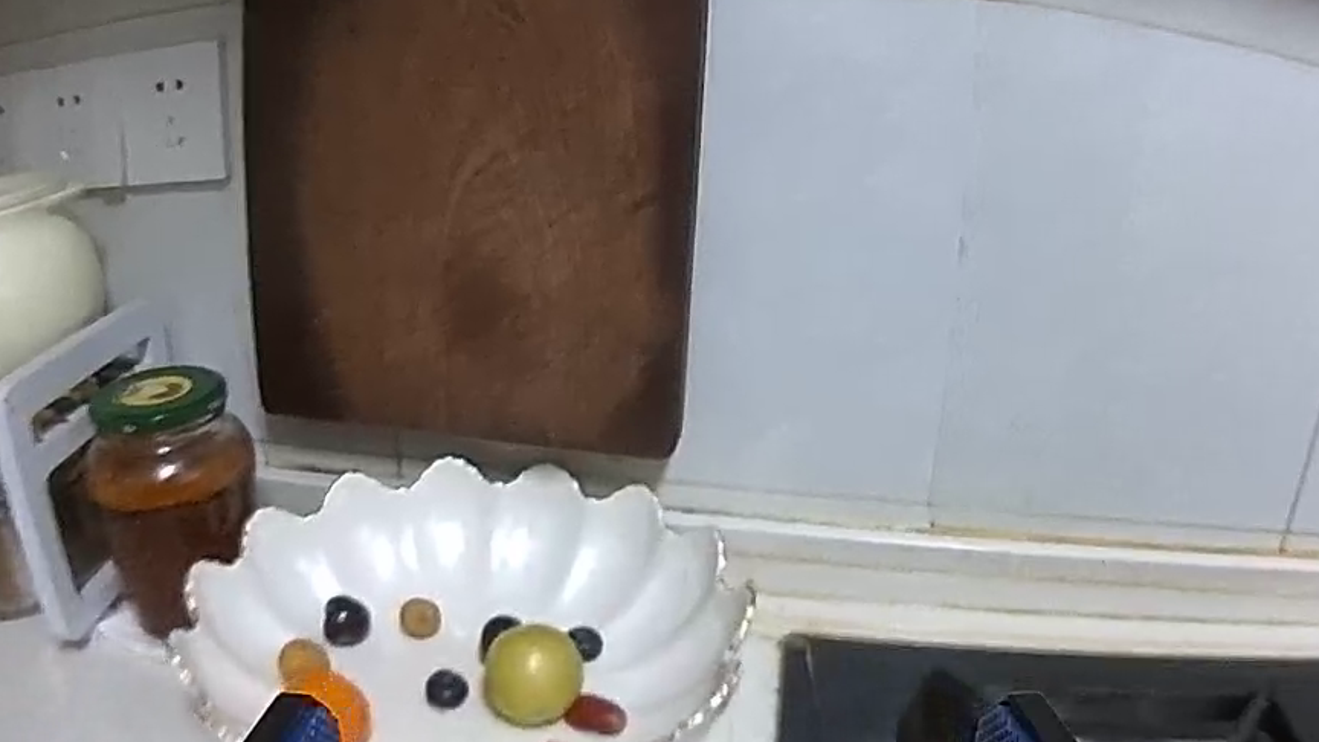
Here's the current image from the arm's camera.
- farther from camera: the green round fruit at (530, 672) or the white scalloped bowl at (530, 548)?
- the white scalloped bowl
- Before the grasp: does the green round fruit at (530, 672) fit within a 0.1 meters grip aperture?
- yes
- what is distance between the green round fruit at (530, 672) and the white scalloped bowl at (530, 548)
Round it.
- About 0.14 meters apart.
